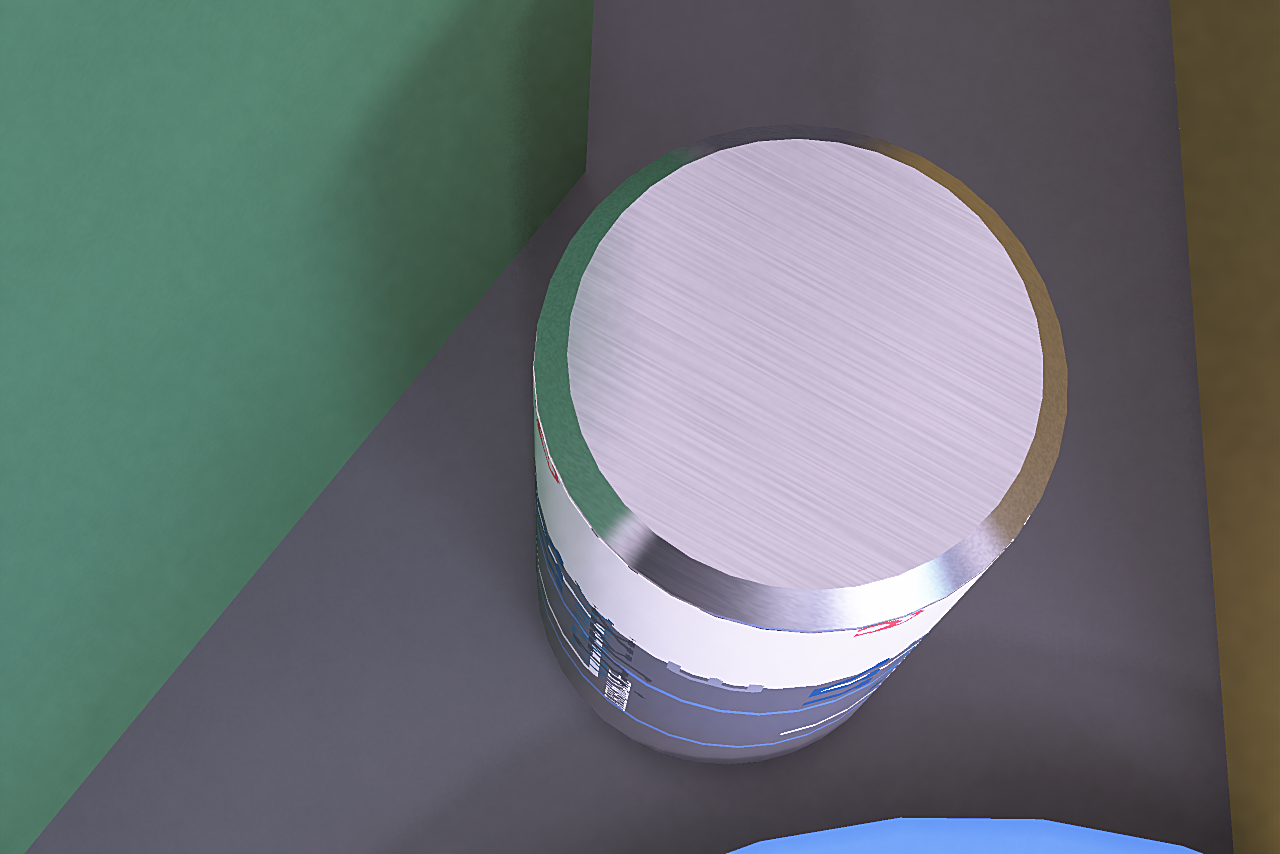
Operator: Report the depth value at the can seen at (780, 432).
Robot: 23.3 centimetres
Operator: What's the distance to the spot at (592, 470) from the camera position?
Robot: 23.2 centimetres
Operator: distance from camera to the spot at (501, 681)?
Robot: 34.5 centimetres
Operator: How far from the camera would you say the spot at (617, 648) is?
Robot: 27.8 centimetres
